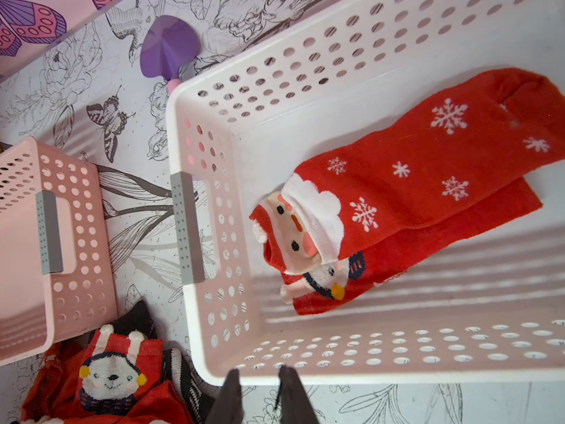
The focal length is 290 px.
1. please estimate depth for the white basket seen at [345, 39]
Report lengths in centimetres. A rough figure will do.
21 centimetres
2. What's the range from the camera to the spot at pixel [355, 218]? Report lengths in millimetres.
227 millimetres
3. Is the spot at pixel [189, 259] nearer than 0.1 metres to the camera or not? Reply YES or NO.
NO
